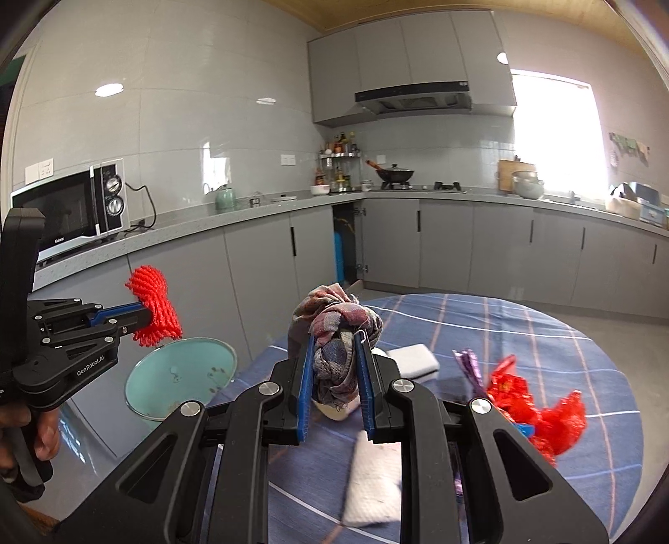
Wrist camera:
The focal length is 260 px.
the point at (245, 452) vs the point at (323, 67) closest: the point at (245, 452)
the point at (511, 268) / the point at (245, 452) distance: 1.9 metres
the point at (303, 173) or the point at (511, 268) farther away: the point at (303, 173)
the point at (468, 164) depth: 1.9 metres
